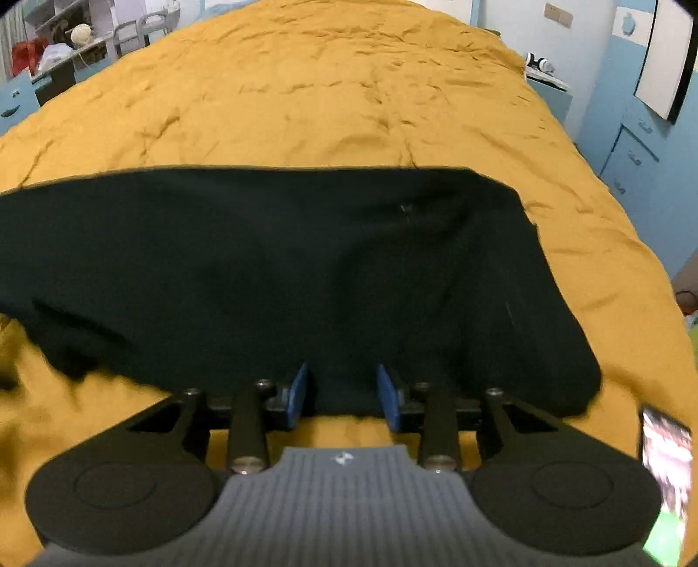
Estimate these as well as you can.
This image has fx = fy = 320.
range to pixel (563, 230)	24 cm
sensor-to-pixel (123, 133) distance	39 cm
camera distance pixel (111, 79) minus the mustard-yellow bedspread at (332, 87)	20 cm
estimated depth of pixel (335, 363)	14 cm
range delta pixel (208, 149) minus pixel (398, 324)	18 cm
estimated depth of pixel (214, 343)	14 cm
distance the mustard-yellow bedspread at (332, 87) to pixel (563, 230)	41 cm
